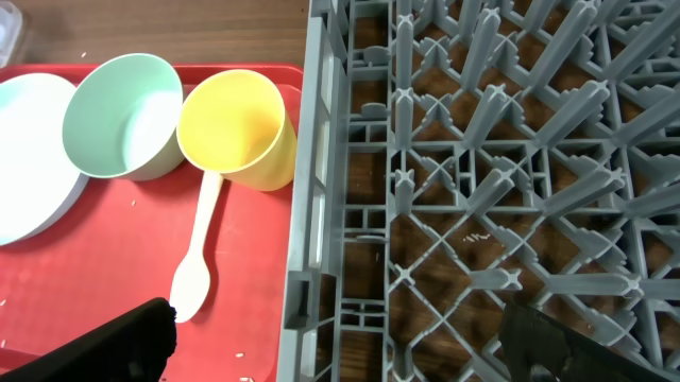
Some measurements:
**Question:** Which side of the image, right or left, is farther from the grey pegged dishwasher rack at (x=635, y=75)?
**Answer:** left

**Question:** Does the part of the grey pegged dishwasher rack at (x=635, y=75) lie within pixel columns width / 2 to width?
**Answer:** yes

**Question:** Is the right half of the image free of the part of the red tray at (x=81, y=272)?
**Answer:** yes

